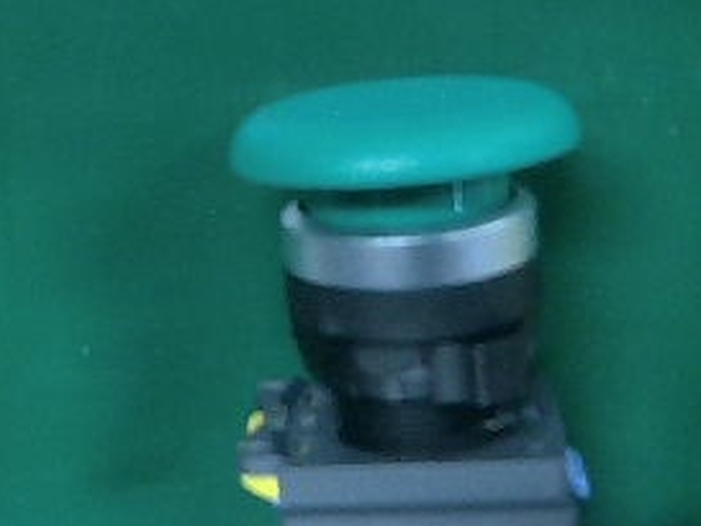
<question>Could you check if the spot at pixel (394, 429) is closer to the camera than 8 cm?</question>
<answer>Nope</answer>
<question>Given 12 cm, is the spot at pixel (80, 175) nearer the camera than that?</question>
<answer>Nope</answer>
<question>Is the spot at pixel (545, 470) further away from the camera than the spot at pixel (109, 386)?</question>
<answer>Nope</answer>
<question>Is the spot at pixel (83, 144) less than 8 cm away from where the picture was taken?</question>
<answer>Nope</answer>
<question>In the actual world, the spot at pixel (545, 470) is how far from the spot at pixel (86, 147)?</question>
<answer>6.7 cm</answer>
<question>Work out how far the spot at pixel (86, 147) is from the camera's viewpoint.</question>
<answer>14.6 cm</answer>
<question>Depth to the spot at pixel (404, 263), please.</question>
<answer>12.6 cm</answer>
